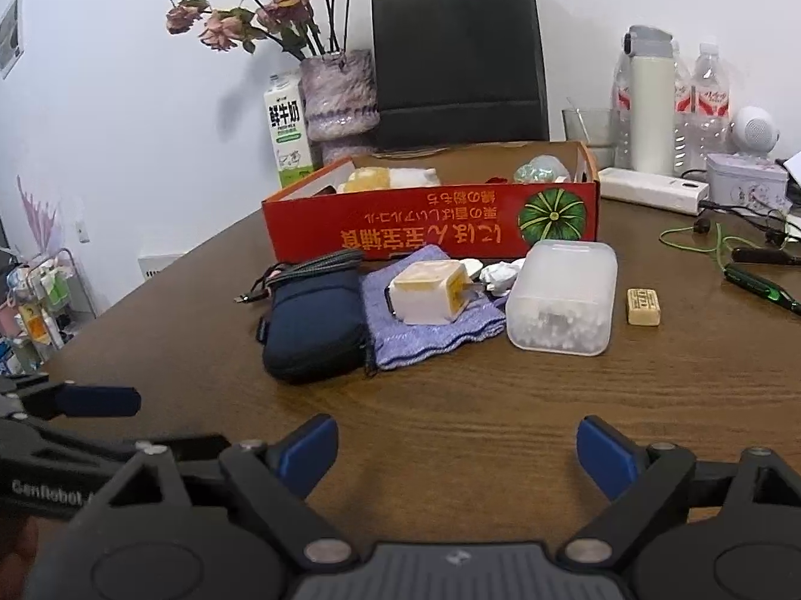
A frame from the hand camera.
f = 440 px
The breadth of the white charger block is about 5.5 centimetres.
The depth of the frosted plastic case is 25.7 centimetres.
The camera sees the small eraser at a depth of 28.1 centimetres.
